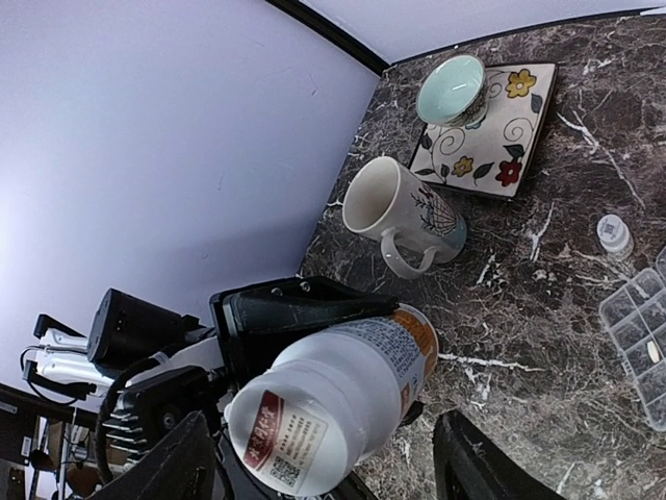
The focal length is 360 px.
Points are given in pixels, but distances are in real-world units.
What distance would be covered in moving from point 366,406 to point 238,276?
671mm

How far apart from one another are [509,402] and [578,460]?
0.097m

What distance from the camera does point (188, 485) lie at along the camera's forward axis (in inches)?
2.98

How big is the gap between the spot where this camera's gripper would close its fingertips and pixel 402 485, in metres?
0.363

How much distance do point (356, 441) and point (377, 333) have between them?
1.89 inches

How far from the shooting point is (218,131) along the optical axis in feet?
2.171

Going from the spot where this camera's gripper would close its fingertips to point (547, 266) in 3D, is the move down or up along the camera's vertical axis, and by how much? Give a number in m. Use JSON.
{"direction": "up", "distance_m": 0.036}

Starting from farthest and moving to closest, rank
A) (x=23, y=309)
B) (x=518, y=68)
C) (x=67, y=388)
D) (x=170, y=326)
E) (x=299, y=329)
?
(x=23, y=309) > (x=518, y=68) > (x=67, y=388) > (x=170, y=326) > (x=299, y=329)

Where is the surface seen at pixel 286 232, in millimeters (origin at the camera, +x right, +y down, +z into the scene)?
(-79, -39, 770)

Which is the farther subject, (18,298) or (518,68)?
(18,298)

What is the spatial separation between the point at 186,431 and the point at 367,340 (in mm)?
67

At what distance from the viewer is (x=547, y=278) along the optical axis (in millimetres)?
316

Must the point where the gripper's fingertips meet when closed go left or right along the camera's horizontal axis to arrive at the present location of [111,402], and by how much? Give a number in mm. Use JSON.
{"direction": "left", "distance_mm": 95}

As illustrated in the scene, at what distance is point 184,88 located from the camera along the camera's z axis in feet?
2.009

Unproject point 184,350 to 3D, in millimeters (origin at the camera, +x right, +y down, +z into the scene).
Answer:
(-75, 54, 178)

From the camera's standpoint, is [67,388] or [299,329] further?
[67,388]

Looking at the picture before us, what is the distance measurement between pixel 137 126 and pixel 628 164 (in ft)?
2.464

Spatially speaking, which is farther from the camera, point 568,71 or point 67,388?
point 67,388

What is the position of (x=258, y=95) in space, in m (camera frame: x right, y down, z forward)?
(-0.134, -0.322, 0.684)

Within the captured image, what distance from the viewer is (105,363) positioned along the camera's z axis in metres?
0.202

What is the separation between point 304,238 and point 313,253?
8.1 centimetres

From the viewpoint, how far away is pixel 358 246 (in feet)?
1.980

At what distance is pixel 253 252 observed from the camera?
744mm

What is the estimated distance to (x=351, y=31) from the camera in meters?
0.702

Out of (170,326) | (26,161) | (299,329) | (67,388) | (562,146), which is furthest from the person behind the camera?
(26,161)

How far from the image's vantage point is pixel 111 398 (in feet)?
0.437

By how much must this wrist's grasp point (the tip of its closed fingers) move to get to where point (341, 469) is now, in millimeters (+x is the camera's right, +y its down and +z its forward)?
(5, 7, -10)
